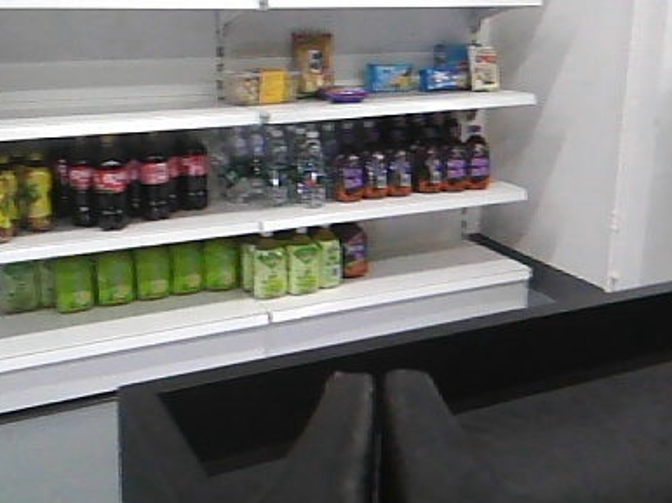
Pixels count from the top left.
distant one of the surface at column 380, row 232, the surface at column 0, row 444	the surface at column 380, row 232
camera-to-surface at column 234, row 220 distance	2.4 m
the surface at column 208, row 218–the surface at column 42, row 375 distance	0.6 m
range to the surface at column 204, row 40	2.5 m
the surface at column 42, row 375 camera depth	2.2 m
the surface at column 512, row 197 range from camera	2.7 m
viewer distance to the surface at column 208, row 218	2.4 m
